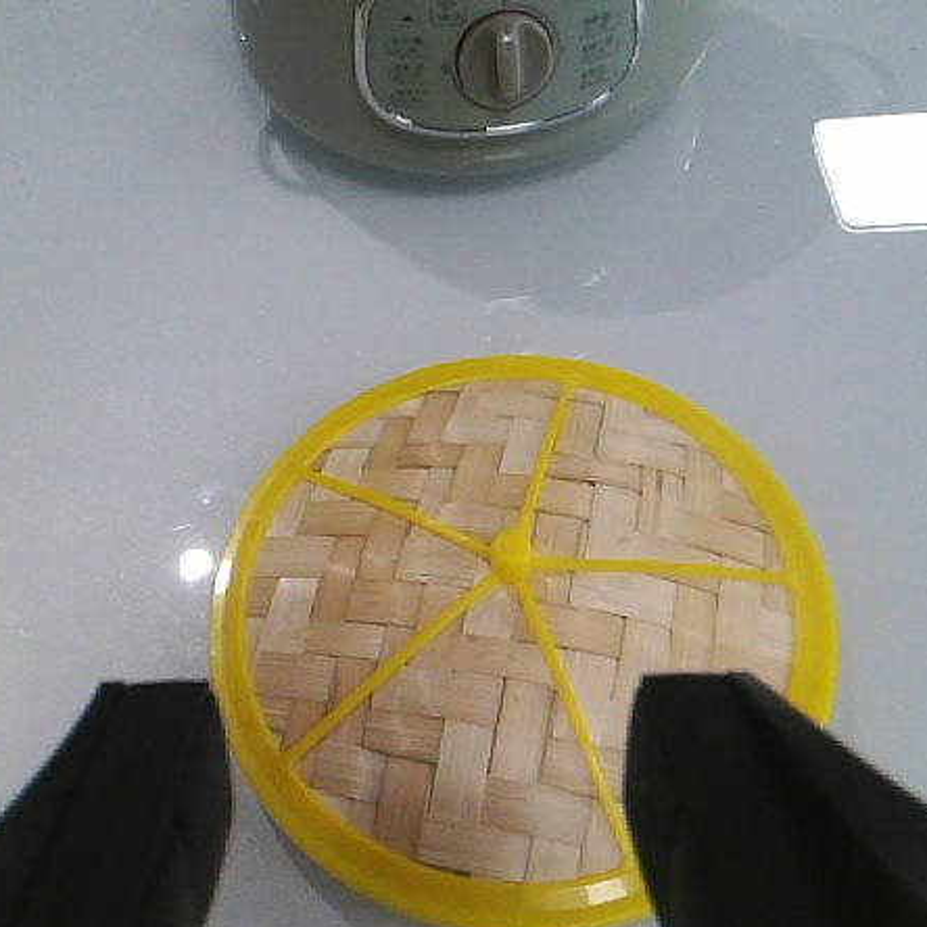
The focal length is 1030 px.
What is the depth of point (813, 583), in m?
0.363
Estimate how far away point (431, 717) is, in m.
0.333
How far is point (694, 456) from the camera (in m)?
0.390
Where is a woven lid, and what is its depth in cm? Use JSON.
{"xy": [497, 541], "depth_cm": 34.9}
